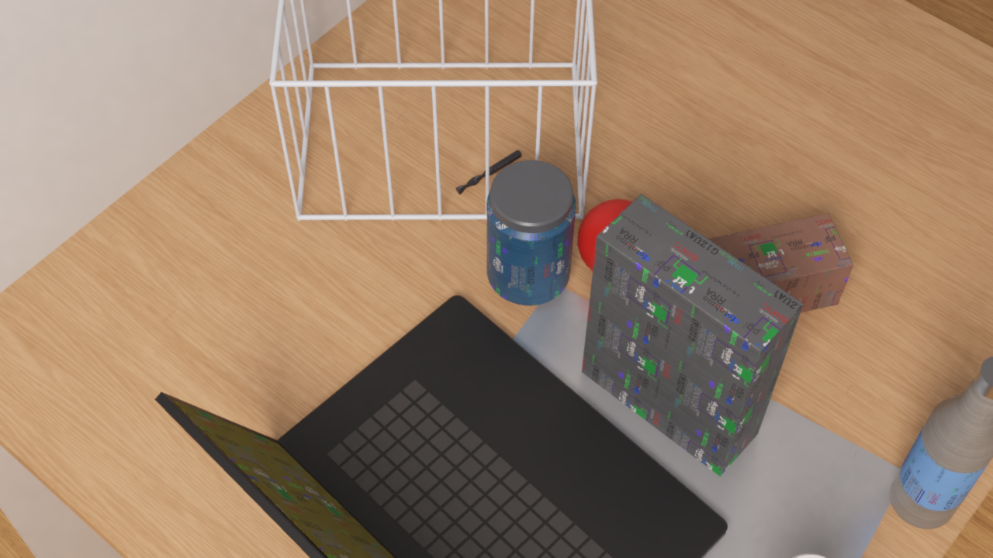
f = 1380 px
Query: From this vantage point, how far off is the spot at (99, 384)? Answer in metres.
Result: 1.33 m
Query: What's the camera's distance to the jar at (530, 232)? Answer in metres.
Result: 1.27 m
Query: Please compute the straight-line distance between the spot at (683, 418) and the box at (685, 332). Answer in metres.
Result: 0.13 m
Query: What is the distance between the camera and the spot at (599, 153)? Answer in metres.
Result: 1.49 m
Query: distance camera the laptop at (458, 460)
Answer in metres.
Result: 1.27 m
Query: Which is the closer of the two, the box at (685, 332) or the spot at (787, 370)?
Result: the box at (685, 332)
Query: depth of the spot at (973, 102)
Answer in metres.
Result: 1.53 m
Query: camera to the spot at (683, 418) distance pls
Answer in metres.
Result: 1.25 m
